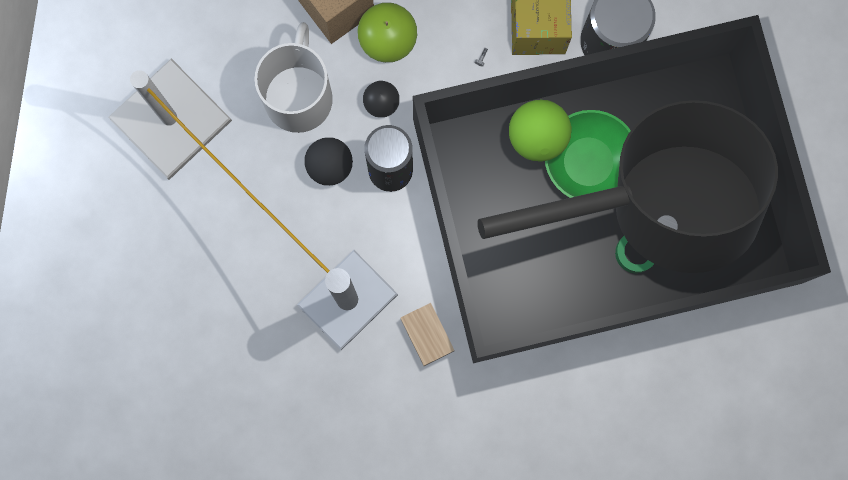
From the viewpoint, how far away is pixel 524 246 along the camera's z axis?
1.670 meters

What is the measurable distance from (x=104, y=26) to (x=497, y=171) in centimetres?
50.6

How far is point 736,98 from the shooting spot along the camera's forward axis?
5.564 ft

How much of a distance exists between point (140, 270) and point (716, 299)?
66.6 centimetres

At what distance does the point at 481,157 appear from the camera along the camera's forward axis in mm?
1685

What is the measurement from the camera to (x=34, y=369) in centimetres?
165.1

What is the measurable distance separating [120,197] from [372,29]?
14.17 inches

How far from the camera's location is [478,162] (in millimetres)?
1684

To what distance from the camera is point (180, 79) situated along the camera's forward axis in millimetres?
1684

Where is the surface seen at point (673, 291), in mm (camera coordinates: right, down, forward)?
(294, 61, 1664)

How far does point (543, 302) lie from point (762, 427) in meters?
0.293

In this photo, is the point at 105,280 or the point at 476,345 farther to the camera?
the point at 105,280

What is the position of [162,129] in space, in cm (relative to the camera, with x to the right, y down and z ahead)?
(-31.0, -13.1, 167.5)

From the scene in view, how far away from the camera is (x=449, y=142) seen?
1687 mm

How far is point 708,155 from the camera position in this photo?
5.388 ft

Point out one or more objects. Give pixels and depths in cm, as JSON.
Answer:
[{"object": "can", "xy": [389, 158], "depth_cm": 155.1}, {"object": "ball", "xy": [328, 161], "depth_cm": 162.9}]
